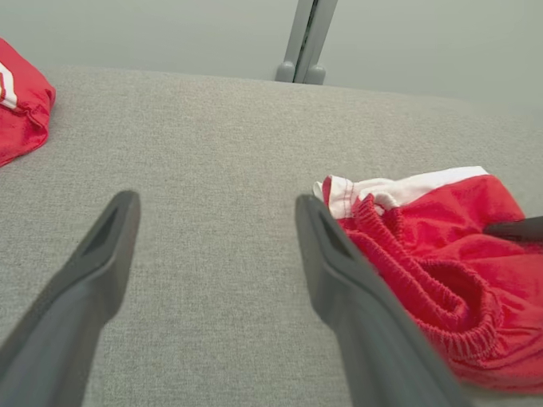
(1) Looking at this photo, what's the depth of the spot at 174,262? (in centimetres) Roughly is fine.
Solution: 26 cm, roughly.
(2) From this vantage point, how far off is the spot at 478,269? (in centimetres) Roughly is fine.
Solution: About 28 cm.
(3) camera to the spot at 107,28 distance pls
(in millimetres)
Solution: The depth is 723 mm.
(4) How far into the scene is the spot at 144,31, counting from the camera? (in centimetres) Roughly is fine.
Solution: Its depth is about 74 cm.
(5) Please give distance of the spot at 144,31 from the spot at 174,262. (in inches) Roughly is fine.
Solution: Best guess: 26 in.
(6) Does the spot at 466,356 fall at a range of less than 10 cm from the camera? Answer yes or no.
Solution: no
